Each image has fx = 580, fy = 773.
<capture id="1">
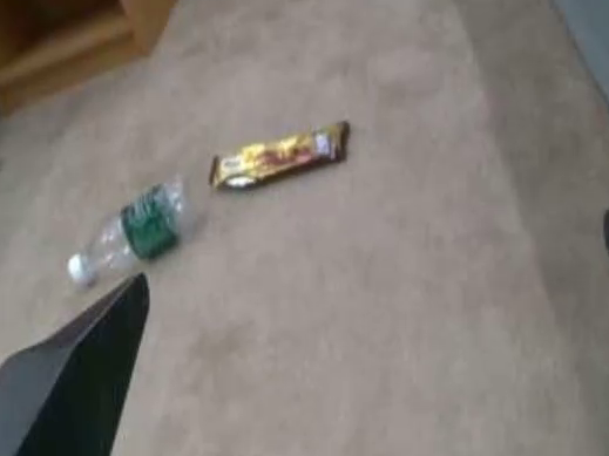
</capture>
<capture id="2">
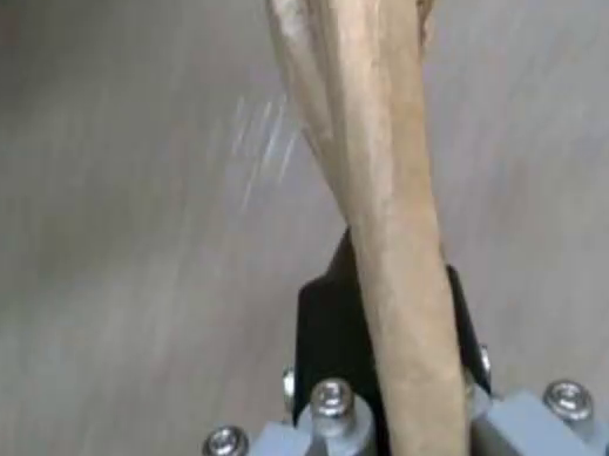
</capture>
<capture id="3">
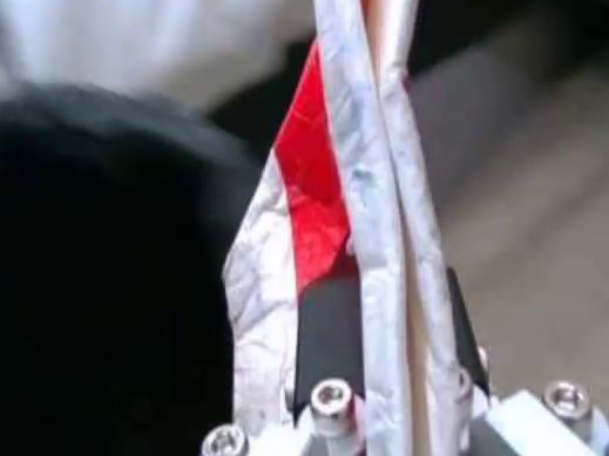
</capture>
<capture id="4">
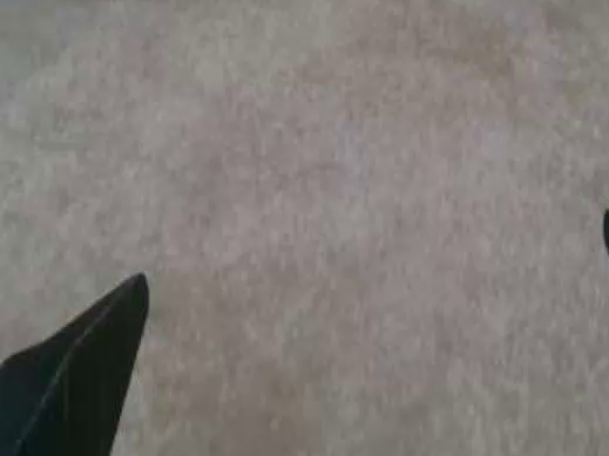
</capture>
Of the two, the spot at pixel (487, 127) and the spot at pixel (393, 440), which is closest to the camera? the spot at pixel (393, 440)
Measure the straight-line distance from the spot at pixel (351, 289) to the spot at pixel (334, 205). 2.3 in
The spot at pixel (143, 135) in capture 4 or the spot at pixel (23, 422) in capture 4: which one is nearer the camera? the spot at pixel (23, 422) in capture 4
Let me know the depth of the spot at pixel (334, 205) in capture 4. 15.8 in
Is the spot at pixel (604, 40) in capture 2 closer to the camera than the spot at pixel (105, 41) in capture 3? yes
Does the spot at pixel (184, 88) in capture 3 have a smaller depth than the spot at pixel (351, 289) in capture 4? no
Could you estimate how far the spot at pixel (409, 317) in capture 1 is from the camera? 22.2 in
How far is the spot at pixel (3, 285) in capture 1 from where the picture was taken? 35.0 in
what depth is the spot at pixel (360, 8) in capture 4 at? 21.9 in
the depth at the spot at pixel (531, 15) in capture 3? 42.6 in
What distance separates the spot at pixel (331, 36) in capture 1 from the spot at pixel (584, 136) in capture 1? 20.1 in
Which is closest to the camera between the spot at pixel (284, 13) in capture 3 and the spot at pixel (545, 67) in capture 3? the spot at pixel (284, 13) in capture 3
